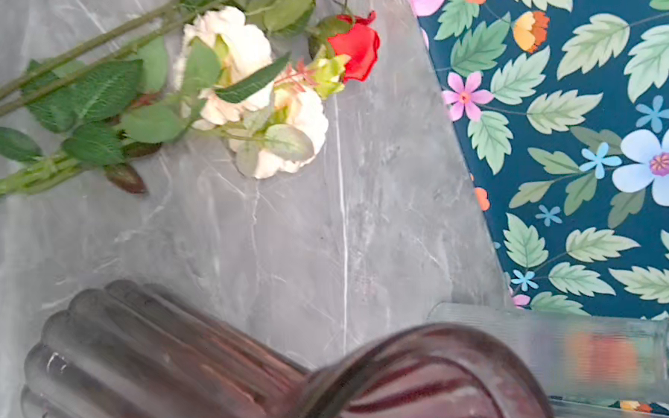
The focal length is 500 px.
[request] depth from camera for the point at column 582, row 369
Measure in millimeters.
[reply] 488 mm
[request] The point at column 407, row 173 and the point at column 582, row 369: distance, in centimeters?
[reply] 23.4 cm
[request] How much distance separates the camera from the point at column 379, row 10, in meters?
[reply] 0.563 m
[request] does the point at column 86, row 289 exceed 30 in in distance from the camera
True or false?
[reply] False
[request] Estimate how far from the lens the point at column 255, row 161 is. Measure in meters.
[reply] 0.367 m
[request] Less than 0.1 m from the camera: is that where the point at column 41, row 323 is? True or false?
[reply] False
